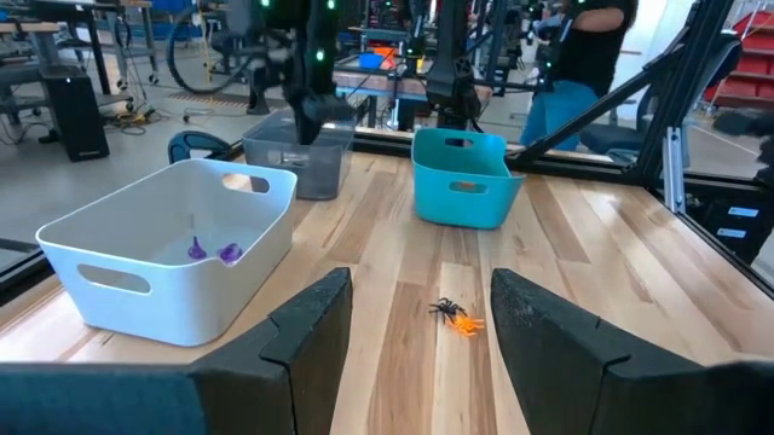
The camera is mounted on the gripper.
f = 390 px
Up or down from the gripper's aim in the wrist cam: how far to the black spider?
14.9 centimeters down
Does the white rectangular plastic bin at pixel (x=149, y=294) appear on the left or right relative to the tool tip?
left
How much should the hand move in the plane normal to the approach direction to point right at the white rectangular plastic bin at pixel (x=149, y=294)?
18.3 centimeters left, 8.9 centimeters down
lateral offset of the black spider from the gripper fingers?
4.1 centimeters right
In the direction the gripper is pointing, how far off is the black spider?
22.6 centimeters
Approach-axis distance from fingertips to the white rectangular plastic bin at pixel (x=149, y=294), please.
14.7 centimeters
